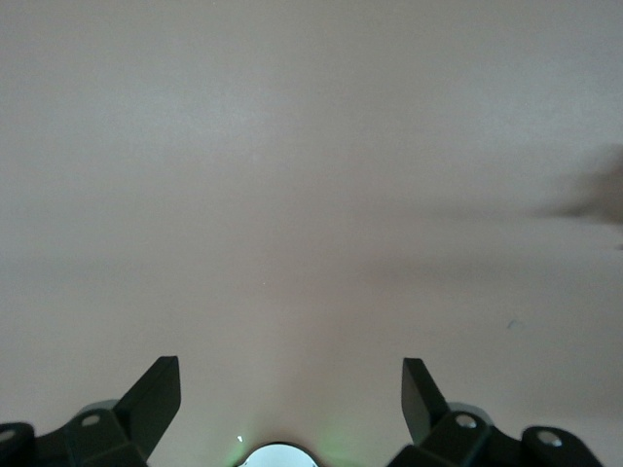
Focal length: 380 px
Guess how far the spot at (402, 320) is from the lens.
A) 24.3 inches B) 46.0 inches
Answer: A
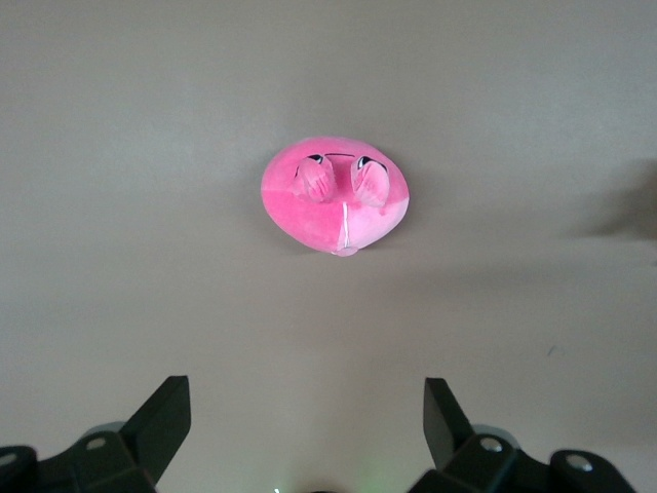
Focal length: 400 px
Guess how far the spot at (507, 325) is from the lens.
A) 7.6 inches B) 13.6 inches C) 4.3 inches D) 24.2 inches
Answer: D
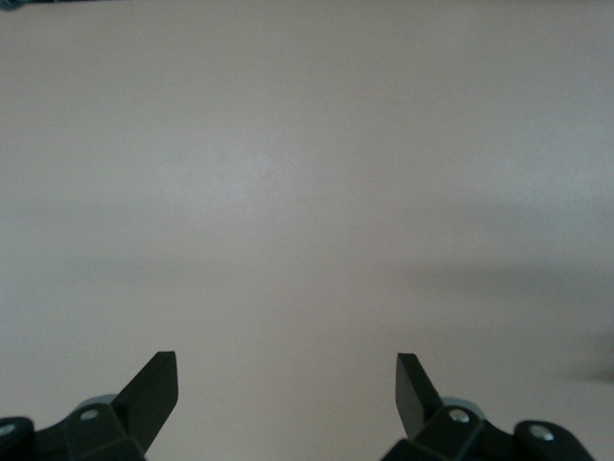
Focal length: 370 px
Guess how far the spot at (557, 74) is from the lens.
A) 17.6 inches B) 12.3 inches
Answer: A
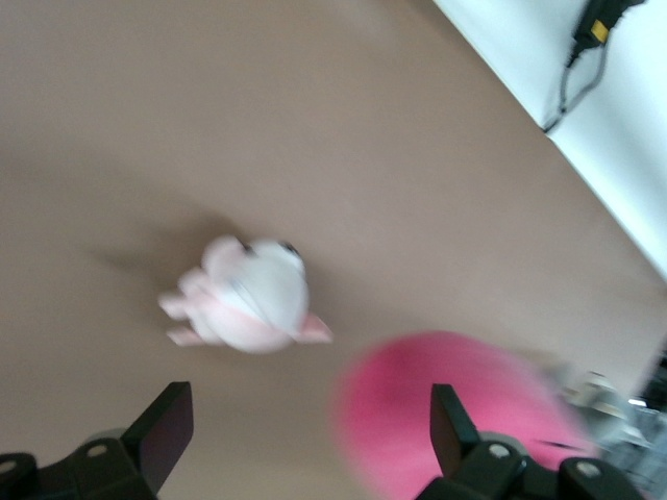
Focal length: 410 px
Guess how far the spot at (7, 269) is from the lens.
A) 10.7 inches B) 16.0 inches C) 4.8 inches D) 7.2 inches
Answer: B
